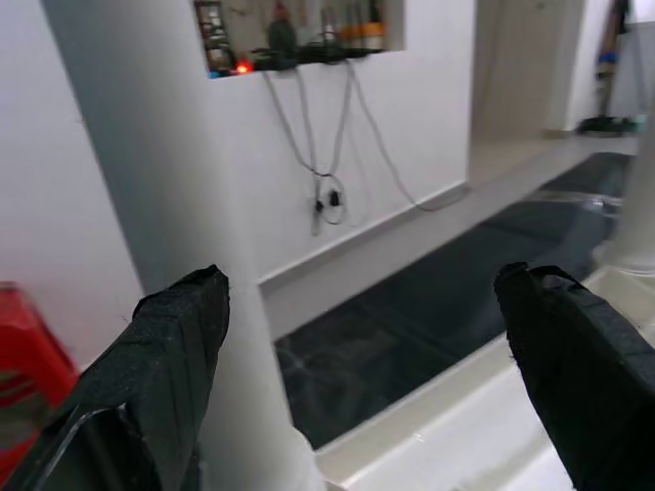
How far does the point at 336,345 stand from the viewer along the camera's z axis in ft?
1.081

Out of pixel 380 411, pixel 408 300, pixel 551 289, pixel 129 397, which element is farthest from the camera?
pixel 408 300

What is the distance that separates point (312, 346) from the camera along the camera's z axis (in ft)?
1.082

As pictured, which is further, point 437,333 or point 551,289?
point 437,333

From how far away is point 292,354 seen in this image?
323mm

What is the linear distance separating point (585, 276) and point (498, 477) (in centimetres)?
24.9

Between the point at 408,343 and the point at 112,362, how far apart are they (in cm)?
28.6

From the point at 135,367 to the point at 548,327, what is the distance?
0.074 meters

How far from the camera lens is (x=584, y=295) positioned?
3.09 inches

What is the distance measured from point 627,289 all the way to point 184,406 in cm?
34.0

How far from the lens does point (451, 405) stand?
24.9 cm

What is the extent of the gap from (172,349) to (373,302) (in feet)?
1.040

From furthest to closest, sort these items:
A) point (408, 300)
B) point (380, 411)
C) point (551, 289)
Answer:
point (408, 300) > point (380, 411) > point (551, 289)

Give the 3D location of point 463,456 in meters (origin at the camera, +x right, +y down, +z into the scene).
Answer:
(0.073, 0.118, 0.225)

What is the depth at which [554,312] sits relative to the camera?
0.078 meters

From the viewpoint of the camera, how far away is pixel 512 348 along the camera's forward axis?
95 millimetres

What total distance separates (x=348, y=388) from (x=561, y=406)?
0.746 ft

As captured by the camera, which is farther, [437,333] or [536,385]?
[437,333]

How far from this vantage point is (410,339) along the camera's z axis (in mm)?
330

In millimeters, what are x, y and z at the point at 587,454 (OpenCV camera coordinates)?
(44, 36, 70)

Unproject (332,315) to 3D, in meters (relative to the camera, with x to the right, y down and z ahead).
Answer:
(0.002, 0.065, 0.363)

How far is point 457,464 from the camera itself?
0.222m

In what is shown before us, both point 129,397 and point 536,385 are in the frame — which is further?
point 536,385
